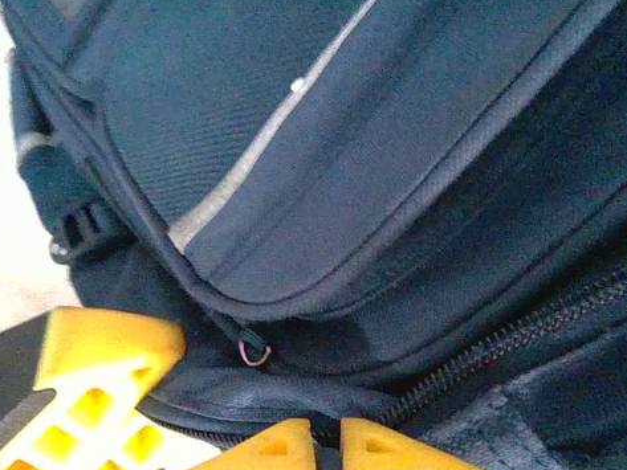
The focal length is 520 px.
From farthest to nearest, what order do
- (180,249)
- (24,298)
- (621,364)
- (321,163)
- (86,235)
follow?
(24,298), (86,235), (180,249), (321,163), (621,364)

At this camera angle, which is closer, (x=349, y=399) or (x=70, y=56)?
(x=349, y=399)

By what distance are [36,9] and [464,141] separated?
0.879 feet

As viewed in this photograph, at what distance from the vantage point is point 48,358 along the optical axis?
133 mm

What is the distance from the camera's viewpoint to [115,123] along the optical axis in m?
0.195

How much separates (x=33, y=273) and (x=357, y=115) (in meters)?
0.349

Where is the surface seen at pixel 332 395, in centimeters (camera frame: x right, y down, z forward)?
(0.5, 3.9, 12.5)

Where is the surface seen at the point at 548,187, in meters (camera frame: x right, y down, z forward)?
(0.054, -0.011, 0.119)

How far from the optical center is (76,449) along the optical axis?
13.5 cm

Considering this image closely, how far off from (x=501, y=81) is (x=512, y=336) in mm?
55

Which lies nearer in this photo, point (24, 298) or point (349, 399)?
point (349, 399)

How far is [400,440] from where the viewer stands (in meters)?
0.080

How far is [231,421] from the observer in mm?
129

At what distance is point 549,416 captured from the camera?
0.362 ft

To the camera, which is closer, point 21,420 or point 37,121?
point 21,420

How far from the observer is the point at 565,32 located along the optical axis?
0.327ft

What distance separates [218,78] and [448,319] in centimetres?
10.0

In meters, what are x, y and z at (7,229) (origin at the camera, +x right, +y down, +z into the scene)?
(-0.247, -0.004, 0.420)

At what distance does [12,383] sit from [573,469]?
13.5cm

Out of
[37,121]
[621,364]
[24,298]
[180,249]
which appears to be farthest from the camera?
[24,298]

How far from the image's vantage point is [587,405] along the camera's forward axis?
110 millimetres

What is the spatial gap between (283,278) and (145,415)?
0.175 feet

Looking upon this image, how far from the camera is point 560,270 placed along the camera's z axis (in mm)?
116
